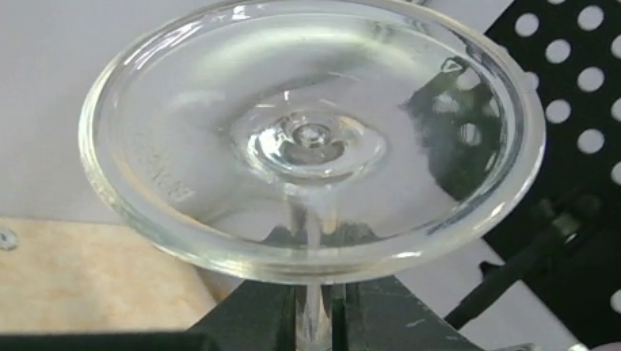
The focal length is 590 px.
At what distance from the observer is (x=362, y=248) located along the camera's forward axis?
92mm

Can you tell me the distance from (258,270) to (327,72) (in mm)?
45

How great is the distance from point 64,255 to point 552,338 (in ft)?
2.223

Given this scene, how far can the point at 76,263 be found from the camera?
33.04 inches

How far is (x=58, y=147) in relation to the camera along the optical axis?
2.543ft

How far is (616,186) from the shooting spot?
54.6 cm

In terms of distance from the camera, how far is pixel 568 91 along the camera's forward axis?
56.8 cm

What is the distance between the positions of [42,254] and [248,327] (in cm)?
80.9

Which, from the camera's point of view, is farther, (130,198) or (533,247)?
(533,247)

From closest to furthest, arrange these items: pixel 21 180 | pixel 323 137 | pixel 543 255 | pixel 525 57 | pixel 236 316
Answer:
pixel 236 316 < pixel 323 137 < pixel 543 255 < pixel 525 57 < pixel 21 180

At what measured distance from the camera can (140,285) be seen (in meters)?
0.899

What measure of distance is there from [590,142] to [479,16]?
402mm

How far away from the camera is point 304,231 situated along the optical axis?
95 millimetres

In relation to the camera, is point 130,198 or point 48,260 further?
point 48,260

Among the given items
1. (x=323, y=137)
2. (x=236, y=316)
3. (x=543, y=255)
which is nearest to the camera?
(x=236, y=316)

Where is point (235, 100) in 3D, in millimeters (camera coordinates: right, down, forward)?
(-15, -15, 114)

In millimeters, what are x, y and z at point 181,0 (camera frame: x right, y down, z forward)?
(-157, -213, 710)

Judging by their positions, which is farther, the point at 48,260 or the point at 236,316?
the point at 48,260

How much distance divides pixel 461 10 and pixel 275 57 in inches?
34.08

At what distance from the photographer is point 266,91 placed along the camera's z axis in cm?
11.5

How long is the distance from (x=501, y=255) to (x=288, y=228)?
0.531 m

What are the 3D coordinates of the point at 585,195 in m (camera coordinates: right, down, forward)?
(0.265, 0.019, 0.557)

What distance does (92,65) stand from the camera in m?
0.707
